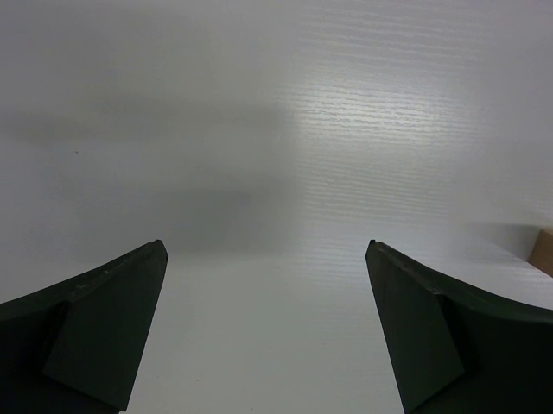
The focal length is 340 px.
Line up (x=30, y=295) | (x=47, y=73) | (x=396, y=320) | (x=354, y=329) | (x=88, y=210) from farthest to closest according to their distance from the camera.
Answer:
1. (x=354, y=329)
2. (x=88, y=210)
3. (x=47, y=73)
4. (x=396, y=320)
5. (x=30, y=295)

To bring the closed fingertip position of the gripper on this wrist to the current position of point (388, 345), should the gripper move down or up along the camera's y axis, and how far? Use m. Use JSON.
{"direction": "down", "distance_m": 0.033}

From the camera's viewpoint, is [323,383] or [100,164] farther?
[323,383]

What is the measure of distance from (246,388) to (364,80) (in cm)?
25.1

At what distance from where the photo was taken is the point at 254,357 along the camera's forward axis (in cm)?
26.7

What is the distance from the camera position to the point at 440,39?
0.205 m

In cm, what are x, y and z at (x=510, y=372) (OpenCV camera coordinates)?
(4.1, 3.0, 6.0)

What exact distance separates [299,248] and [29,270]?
0.604ft

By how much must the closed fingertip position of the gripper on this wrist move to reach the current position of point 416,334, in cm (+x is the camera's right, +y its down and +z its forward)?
(4.7, 1.9, -5.0)

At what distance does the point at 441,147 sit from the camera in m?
0.227

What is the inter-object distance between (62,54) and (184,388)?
0.250 metres

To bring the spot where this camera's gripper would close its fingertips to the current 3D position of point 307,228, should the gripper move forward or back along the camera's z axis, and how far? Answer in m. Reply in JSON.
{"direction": "forward", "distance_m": 0.087}

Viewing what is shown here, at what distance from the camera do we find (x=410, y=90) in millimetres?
213

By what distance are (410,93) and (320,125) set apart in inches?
2.41

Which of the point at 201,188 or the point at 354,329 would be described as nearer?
the point at 201,188

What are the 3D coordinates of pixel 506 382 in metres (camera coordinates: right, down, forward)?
(0.042, 0.032, 0.062)

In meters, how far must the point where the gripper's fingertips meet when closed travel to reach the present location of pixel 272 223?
0.084

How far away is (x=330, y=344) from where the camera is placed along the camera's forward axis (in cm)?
27.0

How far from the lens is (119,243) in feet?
0.744

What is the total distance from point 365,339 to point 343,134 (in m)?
0.165

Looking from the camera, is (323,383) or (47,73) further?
(323,383)

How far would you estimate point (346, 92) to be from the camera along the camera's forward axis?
0.210 metres

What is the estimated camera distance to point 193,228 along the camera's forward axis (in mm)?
228

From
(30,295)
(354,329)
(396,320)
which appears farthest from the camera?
(354,329)

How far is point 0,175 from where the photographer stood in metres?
0.205

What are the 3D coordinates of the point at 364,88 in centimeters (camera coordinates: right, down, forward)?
(5.3, -7.4, 21.0)
